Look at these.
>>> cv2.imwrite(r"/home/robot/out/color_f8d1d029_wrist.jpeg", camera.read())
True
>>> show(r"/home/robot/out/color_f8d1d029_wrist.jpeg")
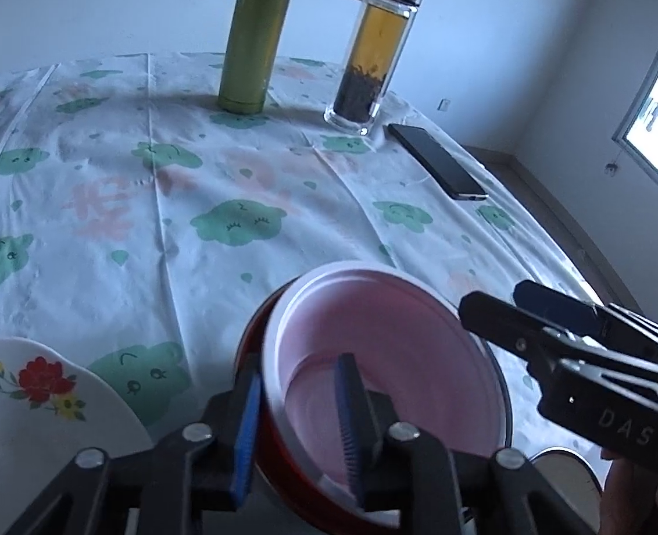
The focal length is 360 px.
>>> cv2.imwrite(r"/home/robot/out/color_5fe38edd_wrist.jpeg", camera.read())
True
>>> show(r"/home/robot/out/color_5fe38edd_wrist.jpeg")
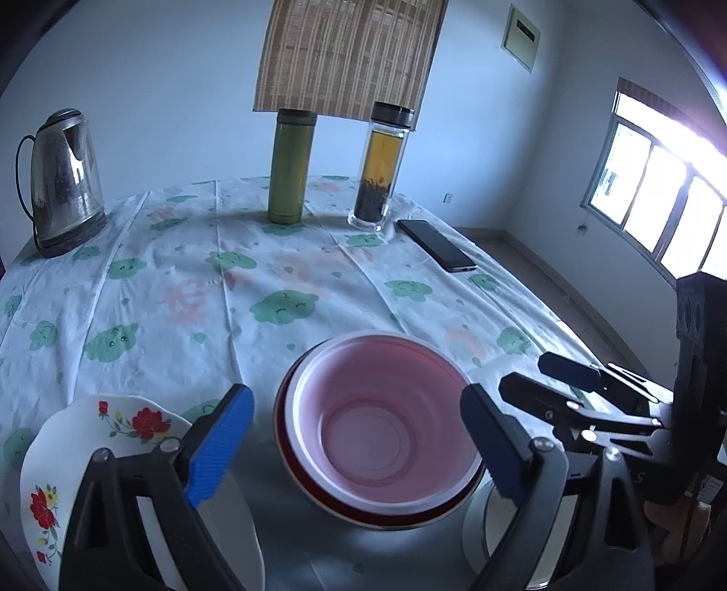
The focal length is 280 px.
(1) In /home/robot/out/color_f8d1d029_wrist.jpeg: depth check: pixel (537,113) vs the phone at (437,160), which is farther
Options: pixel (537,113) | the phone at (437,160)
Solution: pixel (537,113)
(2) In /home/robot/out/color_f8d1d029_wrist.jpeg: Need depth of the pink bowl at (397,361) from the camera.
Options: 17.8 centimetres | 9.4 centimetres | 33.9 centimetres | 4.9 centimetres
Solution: 17.8 centimetres
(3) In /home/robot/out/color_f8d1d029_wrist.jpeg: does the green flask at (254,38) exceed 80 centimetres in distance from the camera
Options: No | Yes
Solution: No
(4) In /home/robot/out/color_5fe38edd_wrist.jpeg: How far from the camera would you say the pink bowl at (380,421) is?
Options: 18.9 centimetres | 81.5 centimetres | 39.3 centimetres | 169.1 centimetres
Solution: 18.9 centimetres
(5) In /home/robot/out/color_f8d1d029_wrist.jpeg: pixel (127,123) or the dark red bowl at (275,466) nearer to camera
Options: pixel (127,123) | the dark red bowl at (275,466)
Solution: the dark red bowl at (275,466)
